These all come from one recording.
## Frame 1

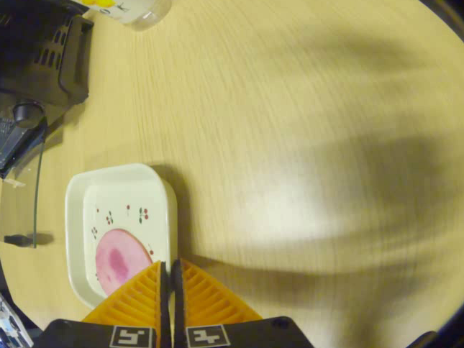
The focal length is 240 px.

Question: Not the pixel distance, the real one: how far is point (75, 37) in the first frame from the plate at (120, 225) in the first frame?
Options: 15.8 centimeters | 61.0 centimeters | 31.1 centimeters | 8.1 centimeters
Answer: 31.1 centimeters

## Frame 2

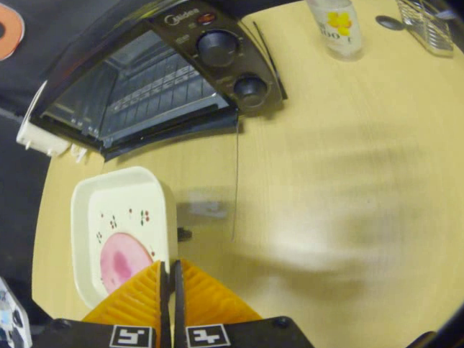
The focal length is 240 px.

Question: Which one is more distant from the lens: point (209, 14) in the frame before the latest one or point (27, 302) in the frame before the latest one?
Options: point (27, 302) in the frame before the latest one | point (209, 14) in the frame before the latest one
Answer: point (27, 302) in the frame before the latest one

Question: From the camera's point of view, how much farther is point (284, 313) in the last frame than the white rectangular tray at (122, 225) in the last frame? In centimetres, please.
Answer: 2.9 centimeters.

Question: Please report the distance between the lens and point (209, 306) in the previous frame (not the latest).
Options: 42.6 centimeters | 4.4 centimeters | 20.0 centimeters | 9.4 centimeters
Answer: 9.4 centimeters

